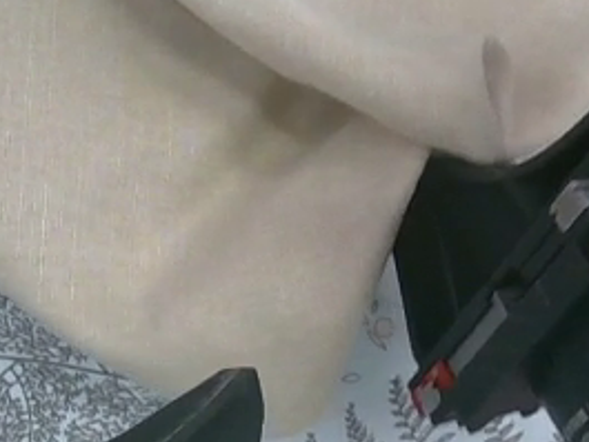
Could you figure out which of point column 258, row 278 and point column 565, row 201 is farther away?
point column 258, row 278
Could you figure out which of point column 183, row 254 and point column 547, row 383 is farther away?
point column 183, row 254
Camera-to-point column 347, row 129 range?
281 millimeters
